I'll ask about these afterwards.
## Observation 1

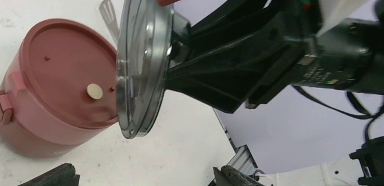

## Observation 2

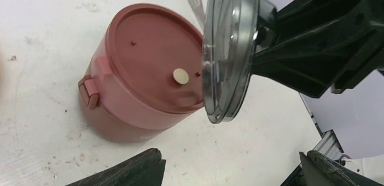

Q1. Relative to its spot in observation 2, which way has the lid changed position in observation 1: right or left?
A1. left

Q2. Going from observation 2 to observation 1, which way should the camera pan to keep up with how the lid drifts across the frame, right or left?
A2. left

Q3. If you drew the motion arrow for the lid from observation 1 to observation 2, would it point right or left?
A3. right

